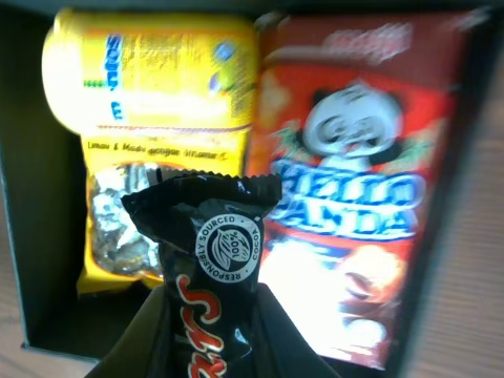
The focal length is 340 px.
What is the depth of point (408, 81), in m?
0.113
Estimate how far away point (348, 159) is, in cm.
12.4
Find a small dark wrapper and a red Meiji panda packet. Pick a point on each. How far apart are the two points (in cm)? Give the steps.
Small dark wrapper: at (201, 213), depth ≈ 7.4 cm
Red Meiji panda packet: at (361, 71), depth ≈ 11.6 cm
Difference in the image plane ≈ 7.1 cm
Depth difference = 11.6 - 7.4 = 4.2 cm
Distance = sqrt(difference in the image plane^2 + depth difference^2) = sqrt(7.1^2 + 4.2^2) = 8.2 cm
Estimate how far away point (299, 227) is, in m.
0.136
